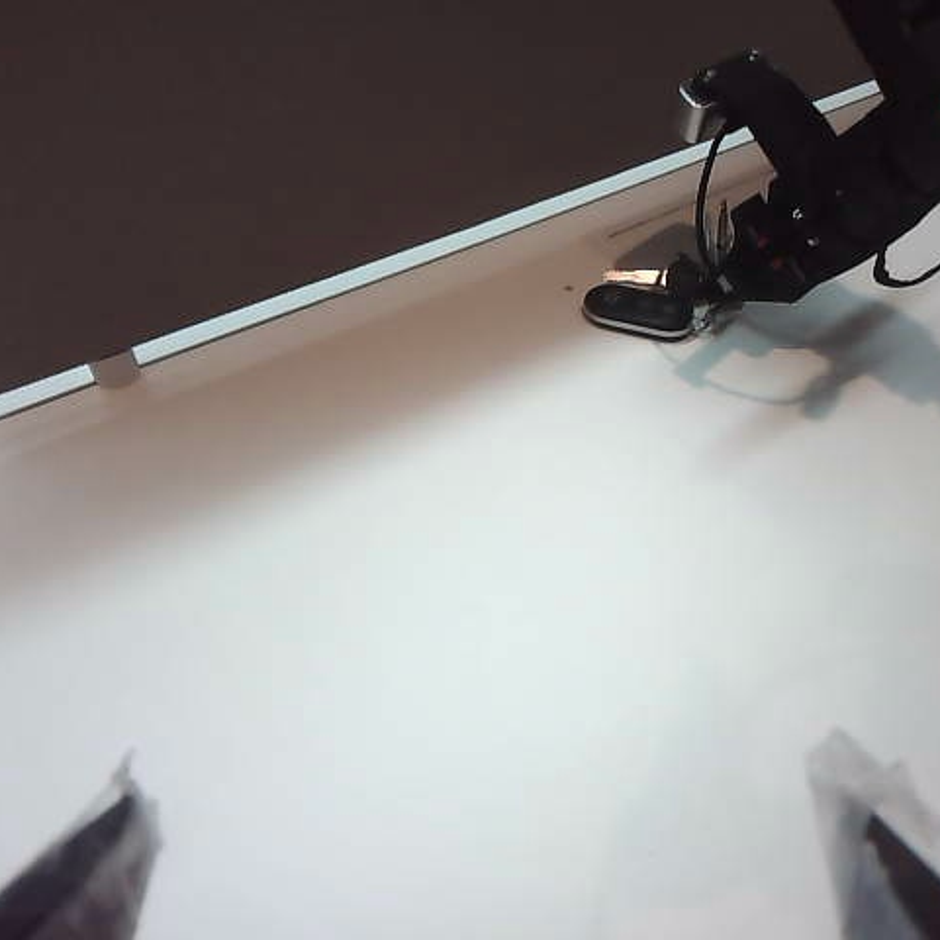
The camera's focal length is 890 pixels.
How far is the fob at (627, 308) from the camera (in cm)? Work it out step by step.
Physical span ≈ 6.9 cm
Endpoints: (584, 301), (692, 319)
Apparent span = √((692 - 584)² + (319 - 301)²) = 109 px
Depth = focal length × physical span / apparent span = 890 × 6.9 / 109 = 56.3 cm
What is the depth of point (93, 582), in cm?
40.4
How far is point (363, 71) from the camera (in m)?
0.472
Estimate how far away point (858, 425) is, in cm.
49.2
